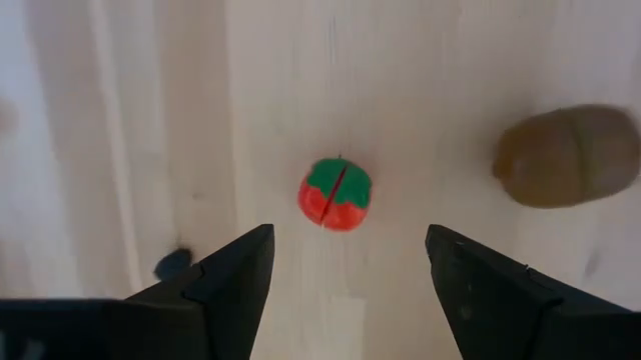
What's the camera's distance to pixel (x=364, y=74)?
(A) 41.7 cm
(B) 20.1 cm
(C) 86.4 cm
(B) 20.1 cm
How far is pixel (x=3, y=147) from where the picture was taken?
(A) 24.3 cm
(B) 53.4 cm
(A) 24.3 cm
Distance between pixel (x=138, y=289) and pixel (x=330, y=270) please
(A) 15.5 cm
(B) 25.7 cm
(A) 15.5 cm
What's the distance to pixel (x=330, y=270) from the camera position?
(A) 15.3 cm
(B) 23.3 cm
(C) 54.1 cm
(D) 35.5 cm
(B) 23.3 cm
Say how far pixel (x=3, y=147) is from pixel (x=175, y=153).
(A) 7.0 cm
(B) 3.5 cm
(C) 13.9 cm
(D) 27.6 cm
(C) 13.9 cm
